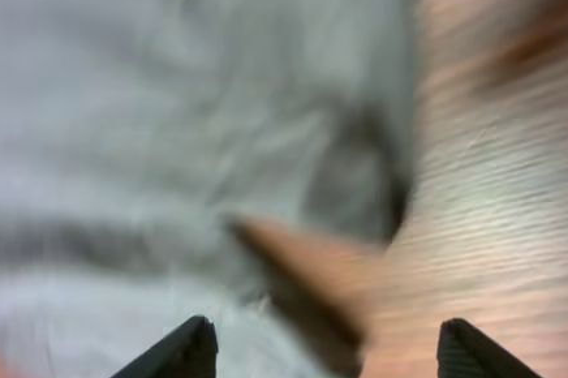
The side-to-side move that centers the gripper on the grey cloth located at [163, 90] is 62 millimeters to the left.
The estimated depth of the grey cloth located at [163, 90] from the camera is 160 millimeters.
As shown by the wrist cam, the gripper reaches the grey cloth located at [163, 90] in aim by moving up.
